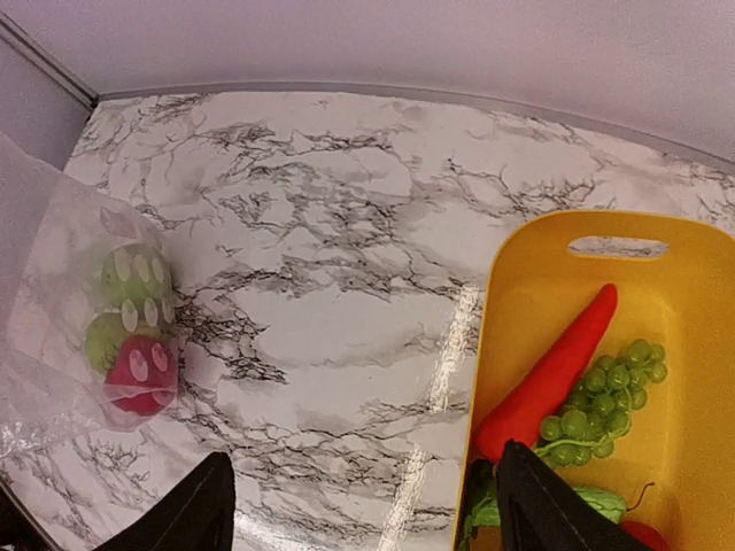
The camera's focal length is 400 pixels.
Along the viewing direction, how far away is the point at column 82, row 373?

24.7 centimetres

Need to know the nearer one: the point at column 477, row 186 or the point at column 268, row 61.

The point at column 477, row 186

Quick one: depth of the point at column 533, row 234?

23.3 centimetres

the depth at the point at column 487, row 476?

25.3 centimetres

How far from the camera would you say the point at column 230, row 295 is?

39.3 centimetres

